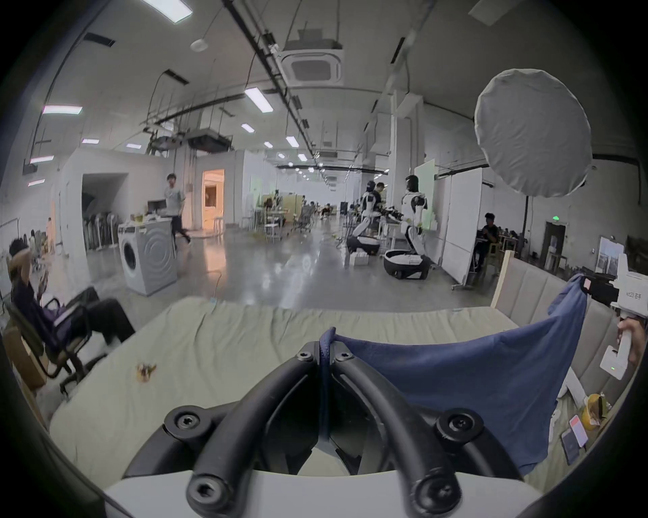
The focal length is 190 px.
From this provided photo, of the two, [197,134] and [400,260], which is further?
[197,134]

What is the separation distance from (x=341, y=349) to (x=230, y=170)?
24.535 ft

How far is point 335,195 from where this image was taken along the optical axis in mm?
6998

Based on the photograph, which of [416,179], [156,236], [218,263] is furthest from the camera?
[218,263]

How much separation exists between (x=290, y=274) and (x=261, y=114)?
20.270 ft

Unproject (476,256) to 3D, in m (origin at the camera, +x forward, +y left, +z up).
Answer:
(3.389, -3.350, 0.072)

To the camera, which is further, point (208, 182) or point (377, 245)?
point (208, 182)

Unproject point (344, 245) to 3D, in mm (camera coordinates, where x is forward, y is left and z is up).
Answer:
(4727, -510, 365)

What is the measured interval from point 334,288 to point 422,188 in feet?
9.850

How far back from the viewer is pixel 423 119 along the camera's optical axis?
15.039ft

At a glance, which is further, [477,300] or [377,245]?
[377,245]

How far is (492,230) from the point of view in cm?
304.9

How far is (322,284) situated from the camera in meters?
2.562

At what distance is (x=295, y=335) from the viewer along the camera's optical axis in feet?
2.473

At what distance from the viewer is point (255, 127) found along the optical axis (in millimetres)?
5925

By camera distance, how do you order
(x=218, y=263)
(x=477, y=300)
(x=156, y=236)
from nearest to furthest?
(x=156, y=236)
(x=477, y=300)
(x=218, y=263)

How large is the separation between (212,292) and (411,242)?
2.878 m

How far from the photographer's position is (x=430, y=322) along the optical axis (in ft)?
2.801

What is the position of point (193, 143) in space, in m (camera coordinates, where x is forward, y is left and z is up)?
(4.745, 4.445, 3.953)

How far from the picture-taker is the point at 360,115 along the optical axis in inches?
218.77

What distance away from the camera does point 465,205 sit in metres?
2.367

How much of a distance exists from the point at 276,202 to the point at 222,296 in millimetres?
4805

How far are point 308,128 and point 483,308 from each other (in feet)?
26.373
